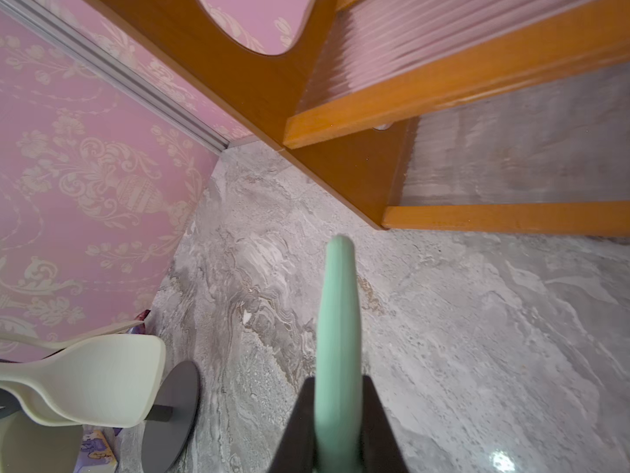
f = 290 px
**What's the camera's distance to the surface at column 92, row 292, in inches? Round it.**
27 in

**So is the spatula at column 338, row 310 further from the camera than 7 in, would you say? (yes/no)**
No

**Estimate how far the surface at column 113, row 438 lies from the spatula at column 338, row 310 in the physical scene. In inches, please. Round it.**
28 in

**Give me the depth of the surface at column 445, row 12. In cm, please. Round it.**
15 cm

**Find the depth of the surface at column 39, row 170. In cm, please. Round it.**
62 cm

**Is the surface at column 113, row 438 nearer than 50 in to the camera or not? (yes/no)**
Yes

